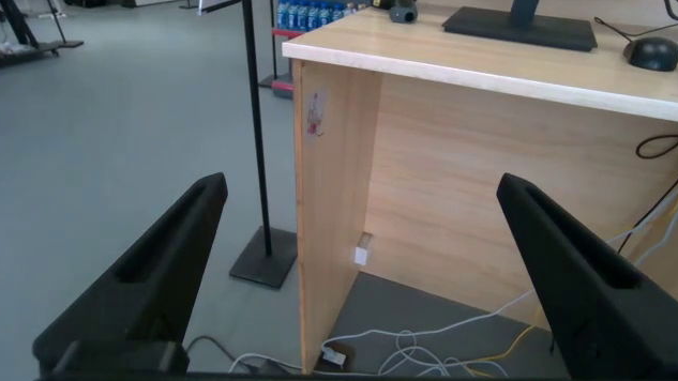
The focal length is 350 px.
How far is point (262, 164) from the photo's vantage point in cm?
115.8

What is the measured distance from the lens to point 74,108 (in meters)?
2.404

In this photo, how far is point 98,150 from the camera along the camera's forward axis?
79.91 inches

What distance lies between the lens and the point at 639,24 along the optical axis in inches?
25.94

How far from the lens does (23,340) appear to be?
3.796 ft

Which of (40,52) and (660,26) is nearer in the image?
(660,26)

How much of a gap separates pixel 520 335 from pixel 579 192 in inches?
20.81

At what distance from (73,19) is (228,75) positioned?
8.449 ft

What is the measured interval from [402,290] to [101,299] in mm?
1247

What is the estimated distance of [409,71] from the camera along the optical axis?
1.440 feet

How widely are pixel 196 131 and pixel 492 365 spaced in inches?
79.71

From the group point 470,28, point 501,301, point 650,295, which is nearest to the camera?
point 650,295

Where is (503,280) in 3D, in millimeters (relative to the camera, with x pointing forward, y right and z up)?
(1112, 530, -293)

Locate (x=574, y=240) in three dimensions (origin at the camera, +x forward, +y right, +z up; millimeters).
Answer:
(99, 68, -14)

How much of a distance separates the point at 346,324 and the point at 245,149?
130.7 cm

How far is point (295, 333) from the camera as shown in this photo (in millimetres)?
1174

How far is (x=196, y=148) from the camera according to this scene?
81.90 inches

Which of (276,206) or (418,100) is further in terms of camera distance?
(276,206)

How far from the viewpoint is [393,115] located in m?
0.949

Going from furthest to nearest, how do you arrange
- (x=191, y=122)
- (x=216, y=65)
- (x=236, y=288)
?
(x=216, y=65), (x=191, y=122), (x=236, y=288)

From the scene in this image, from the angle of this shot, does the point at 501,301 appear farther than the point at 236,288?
No

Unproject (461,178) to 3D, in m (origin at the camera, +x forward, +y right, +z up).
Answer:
(0.979, 0.342, 0.033)

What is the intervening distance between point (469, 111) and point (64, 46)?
12.964ft
